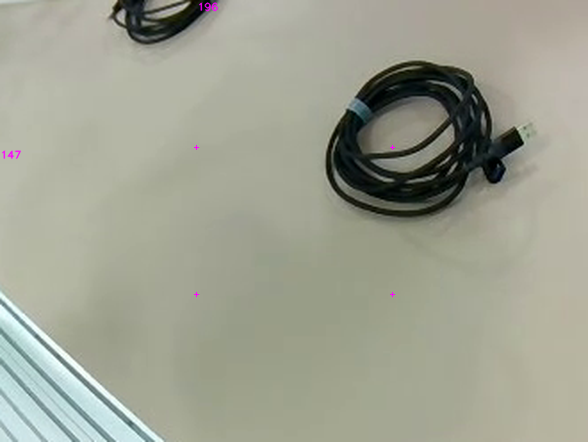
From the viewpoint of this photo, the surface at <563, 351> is 0.390 m away.
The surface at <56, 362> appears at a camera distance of 0.750 m.
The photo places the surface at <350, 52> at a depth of 0.576 m.
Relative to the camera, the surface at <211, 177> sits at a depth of 0.573 m.
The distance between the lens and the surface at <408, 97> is 0.524 m.
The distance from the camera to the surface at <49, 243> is 0.626 m.
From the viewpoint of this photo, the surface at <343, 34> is 0.589 m away.
